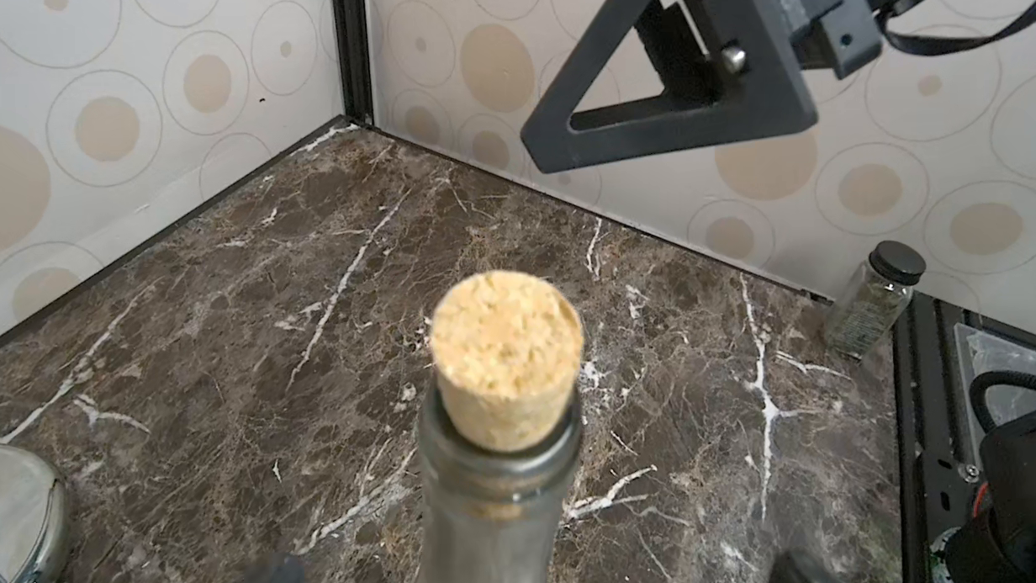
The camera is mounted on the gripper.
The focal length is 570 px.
depth of the cork
Use meters. Digits only.

0.081

For my lab report, what is the width of the cork (meters)? Digits only.

0.021

